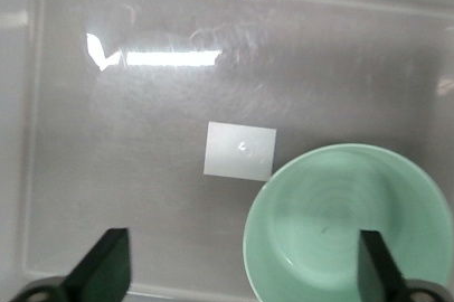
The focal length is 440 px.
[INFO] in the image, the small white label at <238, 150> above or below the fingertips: Above.
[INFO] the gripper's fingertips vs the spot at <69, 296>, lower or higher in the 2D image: Higher.
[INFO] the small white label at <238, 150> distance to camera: 28.7 cm.
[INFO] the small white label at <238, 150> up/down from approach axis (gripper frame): 1.6 cm up.
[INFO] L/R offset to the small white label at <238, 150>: 1.1 cm left.
